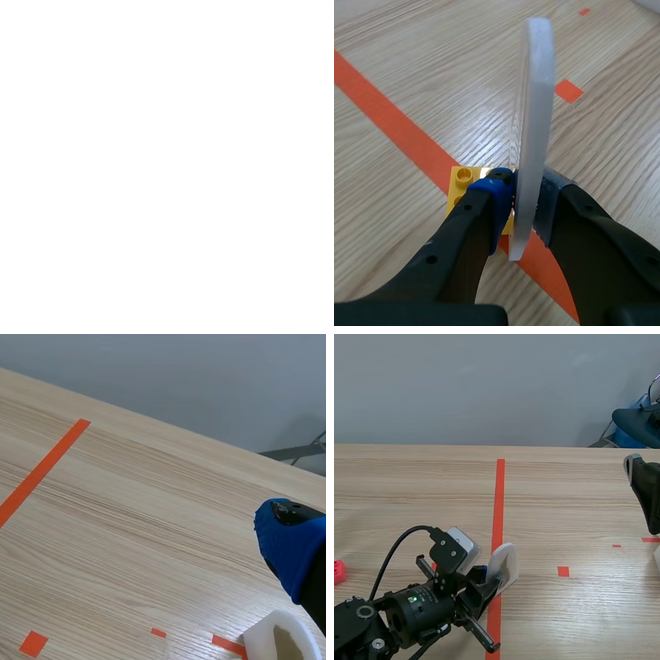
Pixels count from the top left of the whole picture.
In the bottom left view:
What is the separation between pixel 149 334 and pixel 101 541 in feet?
2.449

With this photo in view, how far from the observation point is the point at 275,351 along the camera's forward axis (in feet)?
3.661

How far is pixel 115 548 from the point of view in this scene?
379 mm

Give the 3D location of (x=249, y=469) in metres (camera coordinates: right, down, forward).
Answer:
(0.133, -0.043, 0.506)

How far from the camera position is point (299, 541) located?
3.52 inches

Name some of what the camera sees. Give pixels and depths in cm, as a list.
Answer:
- wooden table (131, 467): 46.7 cm

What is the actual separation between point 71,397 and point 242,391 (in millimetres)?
847

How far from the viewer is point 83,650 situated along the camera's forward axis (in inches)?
11.95

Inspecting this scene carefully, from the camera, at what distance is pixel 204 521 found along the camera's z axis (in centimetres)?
42.7

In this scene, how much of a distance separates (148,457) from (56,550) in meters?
0.197

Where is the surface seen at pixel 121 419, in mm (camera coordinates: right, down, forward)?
(-69, -128, 533)

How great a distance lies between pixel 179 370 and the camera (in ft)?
3.457

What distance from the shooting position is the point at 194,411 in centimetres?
122.7

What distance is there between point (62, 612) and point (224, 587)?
0.179m

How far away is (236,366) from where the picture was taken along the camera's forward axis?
3.688 feet

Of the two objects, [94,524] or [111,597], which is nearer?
[111,597]

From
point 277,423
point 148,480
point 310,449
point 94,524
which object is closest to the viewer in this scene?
point 94,524

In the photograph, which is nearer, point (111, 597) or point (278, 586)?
point (111, 597)
